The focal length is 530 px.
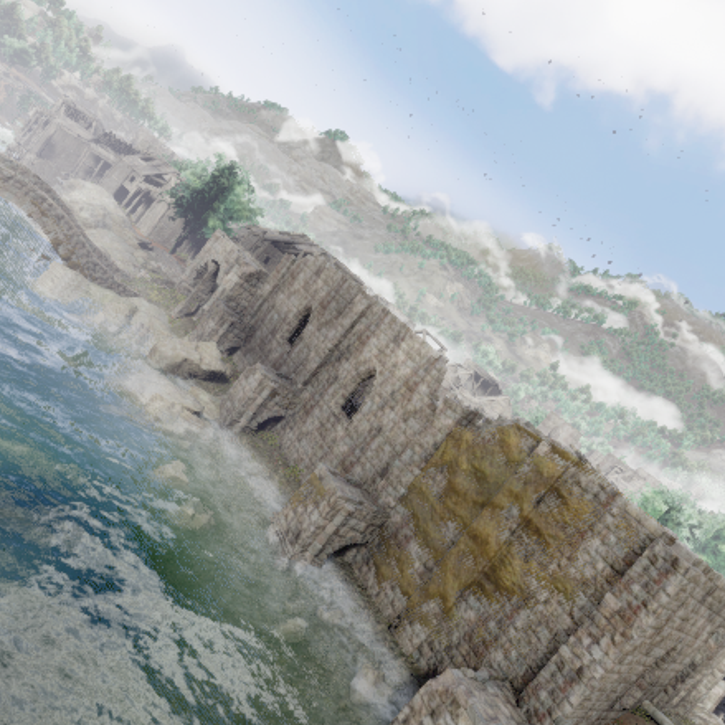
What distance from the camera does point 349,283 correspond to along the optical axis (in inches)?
1276

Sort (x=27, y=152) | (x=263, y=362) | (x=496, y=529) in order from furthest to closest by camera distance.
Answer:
(x=27, y=152), (x=263, y=362), (x=496, y=529)

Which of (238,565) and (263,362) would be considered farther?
(263,362)

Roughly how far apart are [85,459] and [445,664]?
603 inches

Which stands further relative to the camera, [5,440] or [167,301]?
[167,301]

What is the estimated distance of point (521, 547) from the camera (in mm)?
19172

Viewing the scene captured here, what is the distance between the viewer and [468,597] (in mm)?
19588

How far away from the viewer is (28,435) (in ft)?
65.1

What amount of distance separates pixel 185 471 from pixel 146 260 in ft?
108

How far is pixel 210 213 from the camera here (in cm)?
6067

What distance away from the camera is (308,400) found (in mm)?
30158

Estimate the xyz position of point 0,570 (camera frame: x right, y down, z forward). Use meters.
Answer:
(-9.57, 5.48, 14.26)

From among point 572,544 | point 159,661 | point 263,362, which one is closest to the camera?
point 159,661

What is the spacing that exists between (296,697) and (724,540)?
49073 mm

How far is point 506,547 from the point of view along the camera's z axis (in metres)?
19.5

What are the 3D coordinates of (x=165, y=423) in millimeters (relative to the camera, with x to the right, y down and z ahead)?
(-9693, 2966, 26250)

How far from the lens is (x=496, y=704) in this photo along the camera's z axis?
1604 cm

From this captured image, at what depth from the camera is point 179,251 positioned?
223ft

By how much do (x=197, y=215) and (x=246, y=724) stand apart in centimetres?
5503

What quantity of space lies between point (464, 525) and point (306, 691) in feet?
26.2

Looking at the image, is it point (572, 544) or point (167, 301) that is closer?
point (572, 544)

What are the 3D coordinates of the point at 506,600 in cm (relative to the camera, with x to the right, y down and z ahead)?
(499, 822, 1873)

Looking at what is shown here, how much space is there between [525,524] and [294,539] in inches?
356
